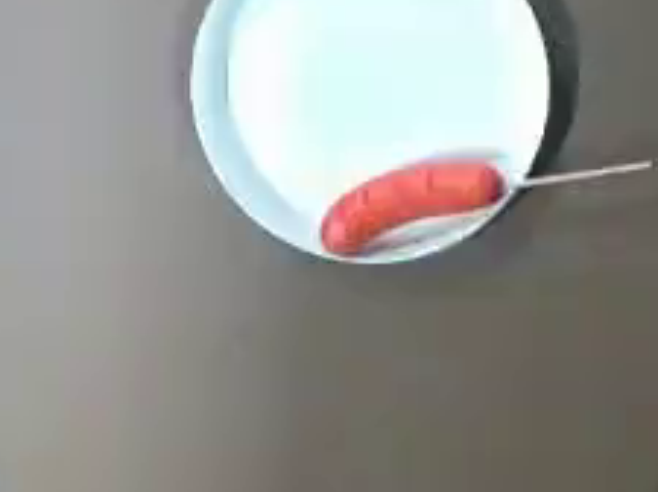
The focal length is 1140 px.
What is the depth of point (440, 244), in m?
0.589
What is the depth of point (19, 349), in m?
0.628
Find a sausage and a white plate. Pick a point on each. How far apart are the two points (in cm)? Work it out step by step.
Sausage: at (440, 185), depth ≈ 57.7 cm
White plate: at (369, 45), depth ≈ 59.5 cm
Offset across the image ≈ 8.0 cm
Depth offset = 59.5 - 57.7 = 1.8 cm
Total distance = √(offset across the image² + depth offset²) = √(8.0² + 1.8²) = 8.2 cm
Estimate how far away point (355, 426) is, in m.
0.625
